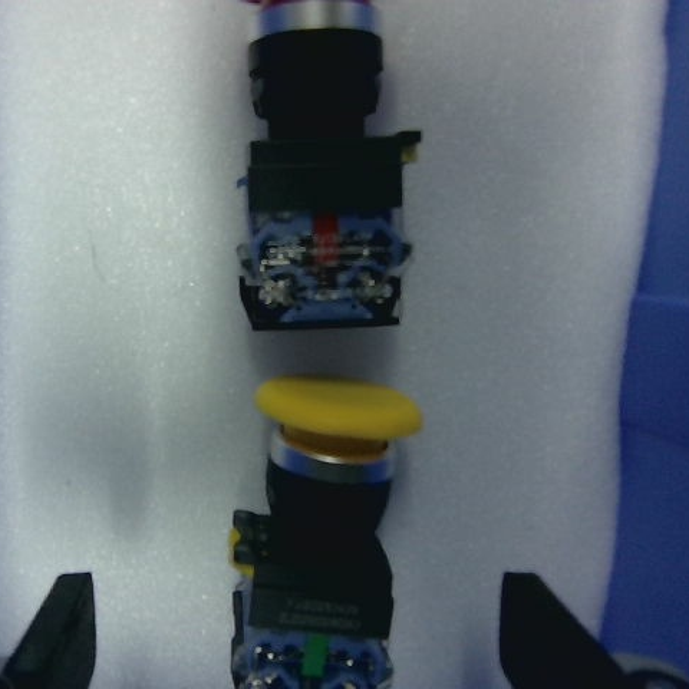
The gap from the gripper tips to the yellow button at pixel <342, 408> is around 45mm.
